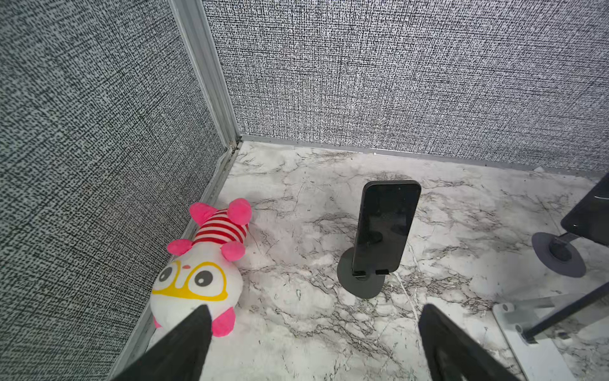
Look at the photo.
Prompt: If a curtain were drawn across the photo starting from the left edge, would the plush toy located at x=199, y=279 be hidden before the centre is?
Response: yes

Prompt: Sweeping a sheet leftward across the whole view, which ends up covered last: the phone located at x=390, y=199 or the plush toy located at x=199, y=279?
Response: the plush toy

